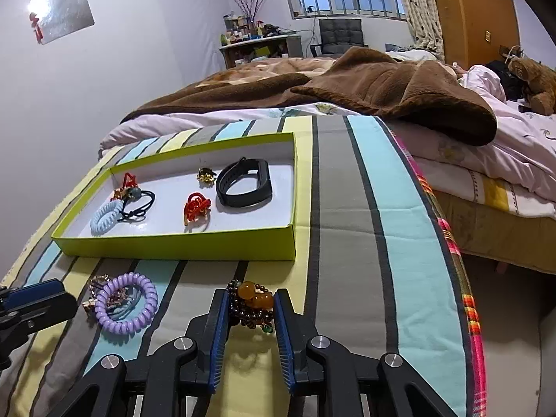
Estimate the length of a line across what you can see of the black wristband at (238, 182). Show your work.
Real span ≈ 5.4 cm
Endpoints: (215, 186), (269, 177)
Span in the image = sqrt((269 - 215)^2 + (186 - 177)^2) = 55 px
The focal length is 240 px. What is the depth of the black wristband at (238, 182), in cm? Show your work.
Depth = focal length * real span / span in the image = 240 * 5.4 / 55 = 23.6 cm
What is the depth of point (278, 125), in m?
0.349
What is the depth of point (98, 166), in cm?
43.9
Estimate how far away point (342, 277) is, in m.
0.152
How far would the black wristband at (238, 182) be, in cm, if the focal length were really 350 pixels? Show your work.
Depth = focal length * real span / span in the image = 350 * 5.4 / 55 = 34.4 cm
